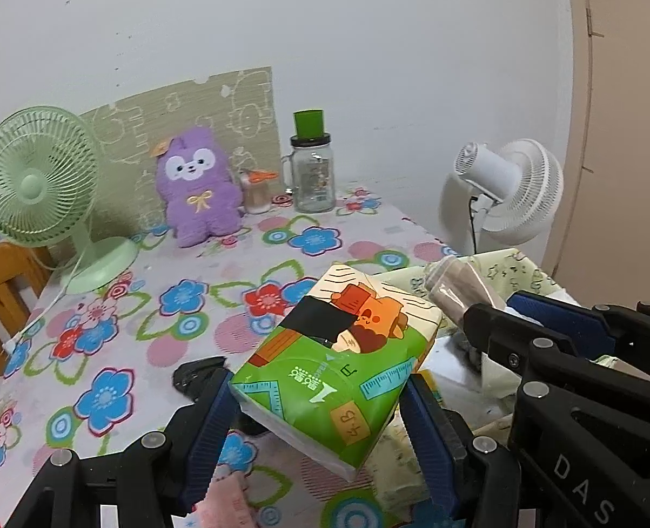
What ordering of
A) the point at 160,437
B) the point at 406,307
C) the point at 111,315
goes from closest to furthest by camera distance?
the point at 160,437
the point at 406,307
the point at 111,315

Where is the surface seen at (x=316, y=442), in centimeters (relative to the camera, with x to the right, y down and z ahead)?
(-0.2, 5.4, 9.1)

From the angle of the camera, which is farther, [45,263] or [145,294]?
[45,263]

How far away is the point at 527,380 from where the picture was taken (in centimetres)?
7.7

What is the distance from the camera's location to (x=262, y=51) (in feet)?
1.81

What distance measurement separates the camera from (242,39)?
1.725 feet

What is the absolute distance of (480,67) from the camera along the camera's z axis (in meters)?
0.72

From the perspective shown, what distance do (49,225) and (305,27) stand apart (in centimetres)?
58.7

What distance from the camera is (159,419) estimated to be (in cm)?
26.3

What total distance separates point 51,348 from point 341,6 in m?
0.81

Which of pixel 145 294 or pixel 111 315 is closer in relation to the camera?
pixel 111 315

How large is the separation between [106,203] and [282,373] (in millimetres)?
660

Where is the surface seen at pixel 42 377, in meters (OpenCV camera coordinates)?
(-0.368, 0.139, 0.298)

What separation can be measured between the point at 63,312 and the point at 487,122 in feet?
3.58

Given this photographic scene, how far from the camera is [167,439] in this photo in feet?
0.23

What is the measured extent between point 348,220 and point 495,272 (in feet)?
1.07

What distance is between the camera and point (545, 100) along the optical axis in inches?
33.29

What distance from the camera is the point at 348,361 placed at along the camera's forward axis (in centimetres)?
10.9

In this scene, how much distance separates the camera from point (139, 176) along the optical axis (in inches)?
22.75

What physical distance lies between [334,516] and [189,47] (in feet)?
2.36

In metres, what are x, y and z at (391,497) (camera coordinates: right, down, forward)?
(0.041, 0.138, 0.159)

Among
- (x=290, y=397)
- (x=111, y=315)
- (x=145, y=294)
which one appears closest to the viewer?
(x=290, y=397)

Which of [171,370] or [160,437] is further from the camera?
[171,370]
